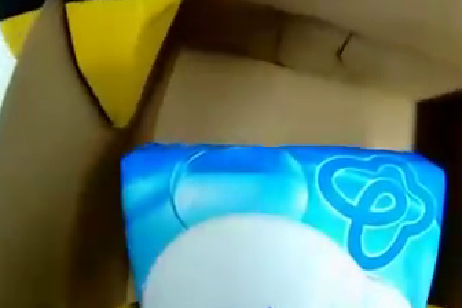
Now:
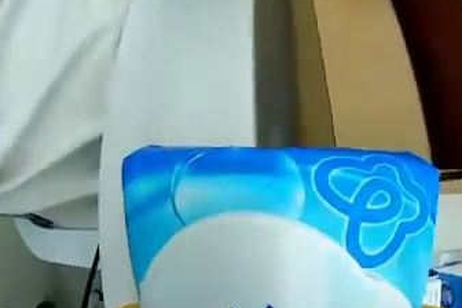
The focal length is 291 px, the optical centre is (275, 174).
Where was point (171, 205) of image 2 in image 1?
moved
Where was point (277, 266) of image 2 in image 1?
moved
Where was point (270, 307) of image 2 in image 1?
moved
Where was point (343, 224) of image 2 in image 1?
moved
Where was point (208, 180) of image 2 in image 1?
moved
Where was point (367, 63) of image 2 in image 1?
out of view
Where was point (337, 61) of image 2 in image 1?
out of view
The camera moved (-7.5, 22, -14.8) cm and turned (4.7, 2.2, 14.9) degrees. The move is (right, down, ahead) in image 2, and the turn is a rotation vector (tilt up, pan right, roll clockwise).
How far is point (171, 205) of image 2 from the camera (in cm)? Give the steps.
Same point in image 1: it moved, so can't triangulate
Estimated depth ≈ 7.1 cm
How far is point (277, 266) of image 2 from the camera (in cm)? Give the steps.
Same point in image 1: it moved, so can't triangulate
Estimated depth ≈ 6.4 cm
